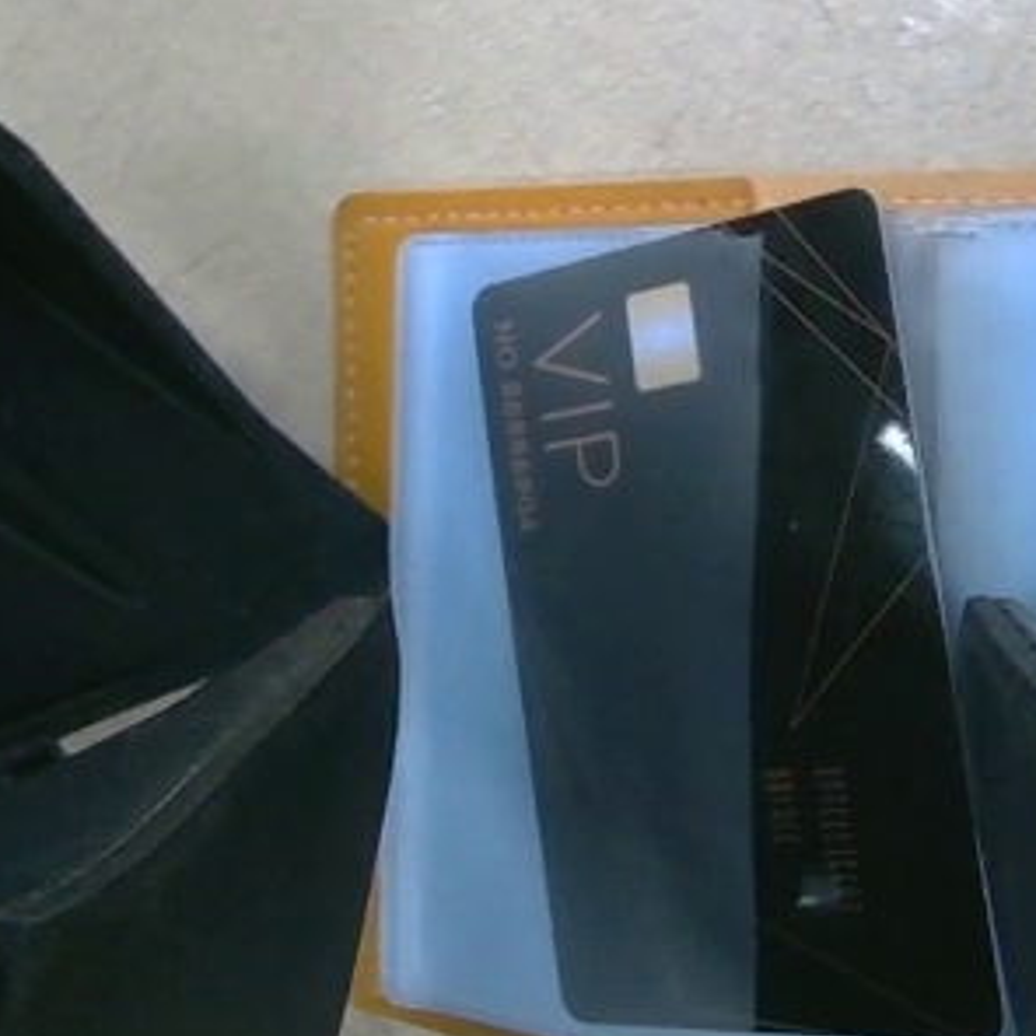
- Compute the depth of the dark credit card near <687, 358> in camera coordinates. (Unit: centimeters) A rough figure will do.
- Looks like 16 cm.
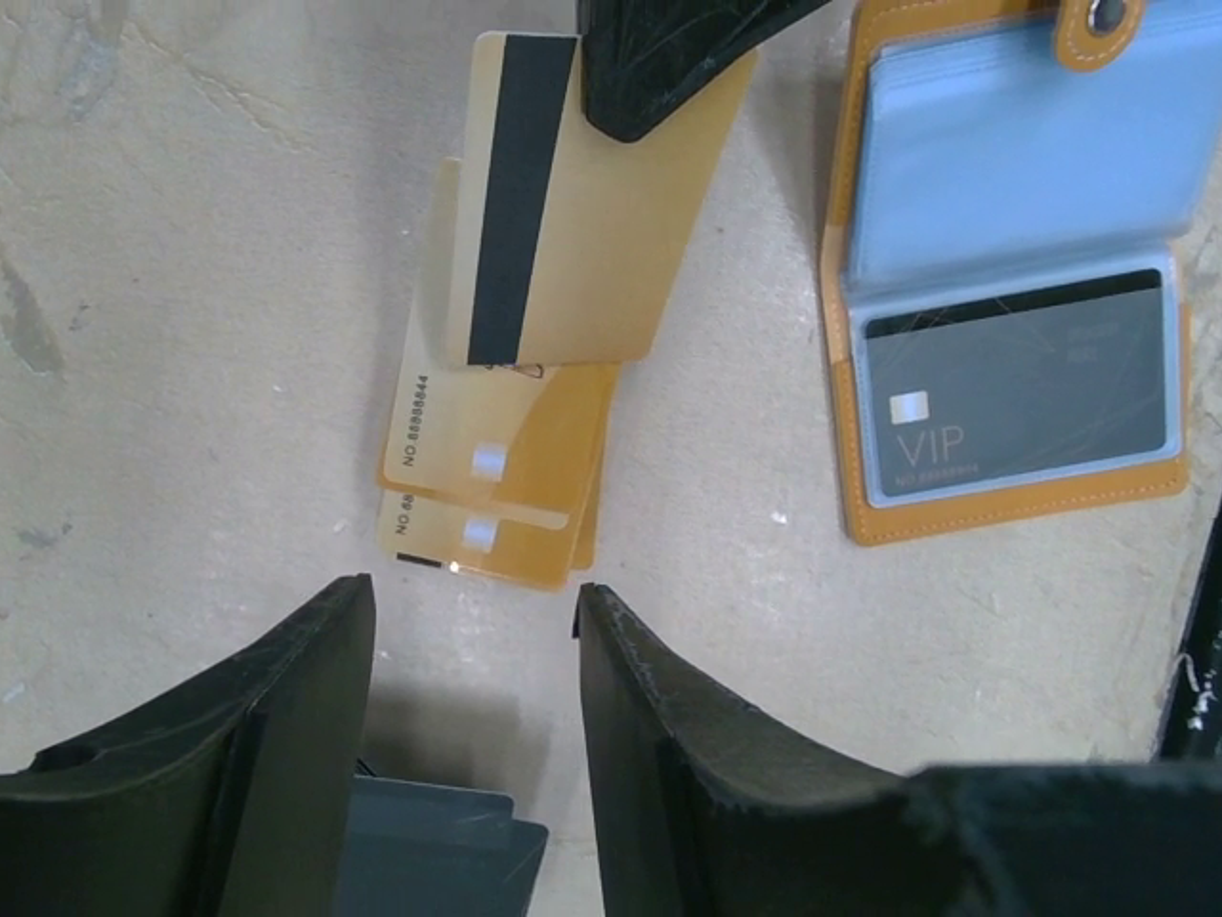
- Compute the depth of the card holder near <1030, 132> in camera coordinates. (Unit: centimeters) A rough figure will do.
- Looks like 20 cm.
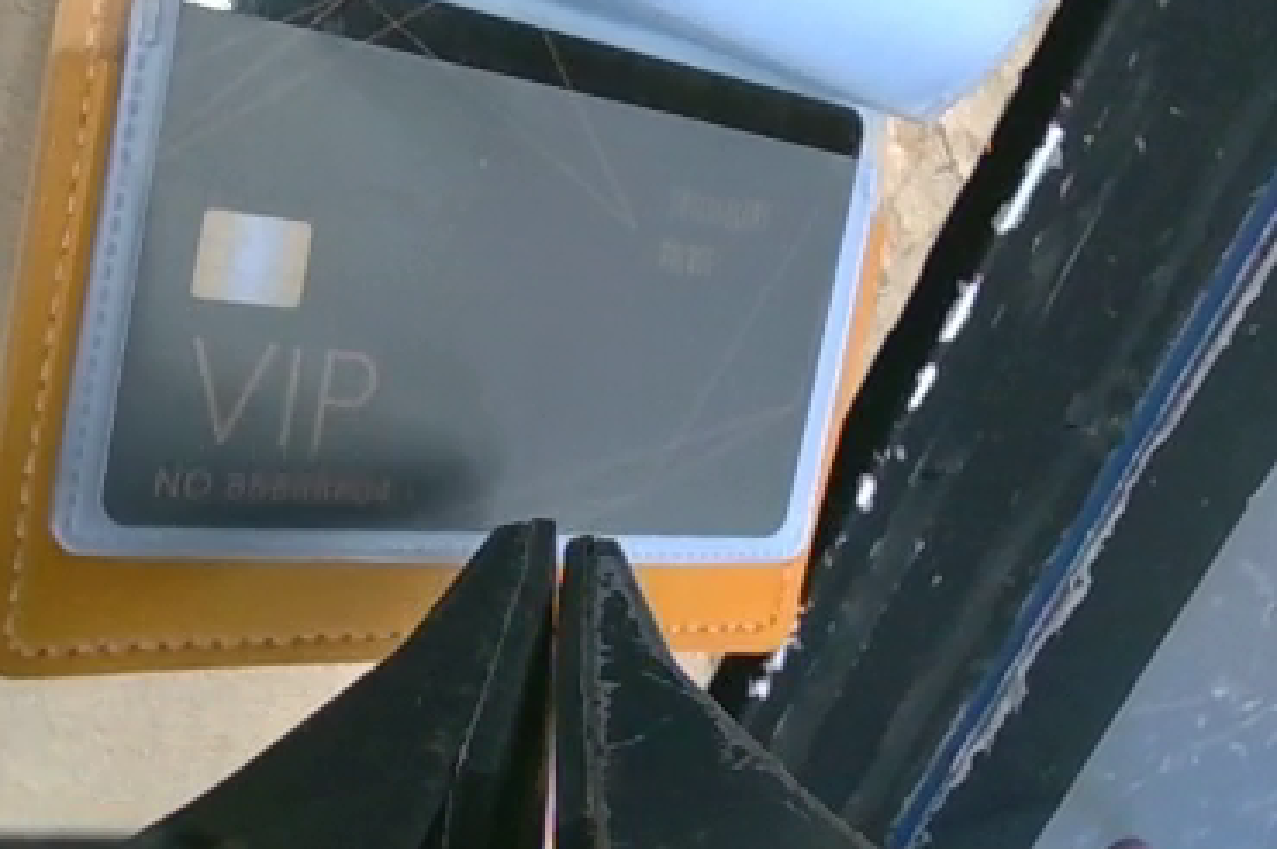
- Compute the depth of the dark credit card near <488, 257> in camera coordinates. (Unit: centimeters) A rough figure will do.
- Looks like 15 cm.
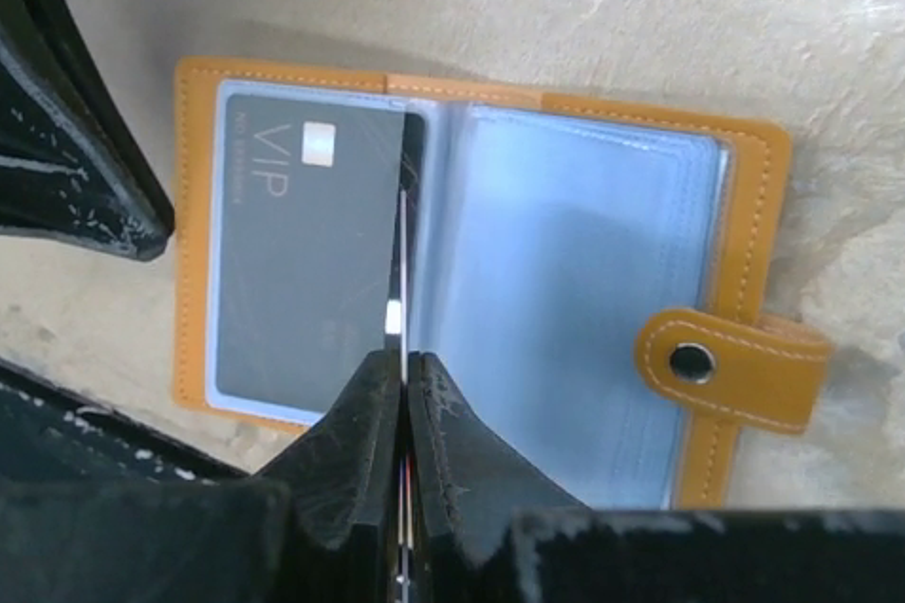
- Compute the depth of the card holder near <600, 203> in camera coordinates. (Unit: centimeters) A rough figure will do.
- Looks like 19 cm.
